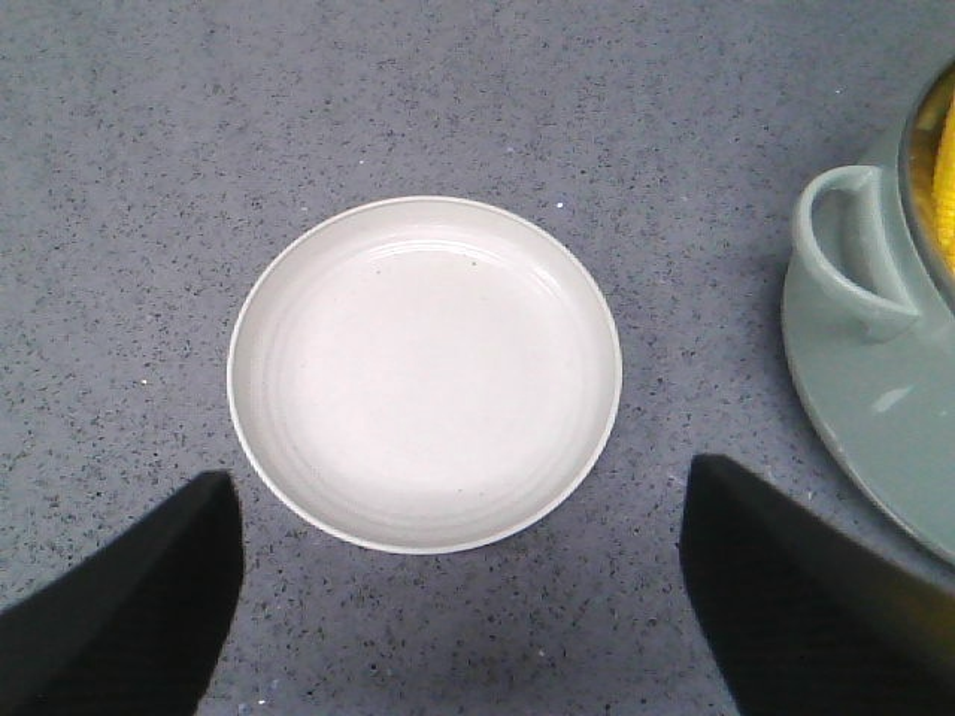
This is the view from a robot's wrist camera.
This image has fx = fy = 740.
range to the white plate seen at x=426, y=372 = 38.4 cm
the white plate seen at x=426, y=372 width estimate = 19.0 cm
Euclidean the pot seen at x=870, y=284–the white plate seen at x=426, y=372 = 20.4 cm
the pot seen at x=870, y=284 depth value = 29.6 cm
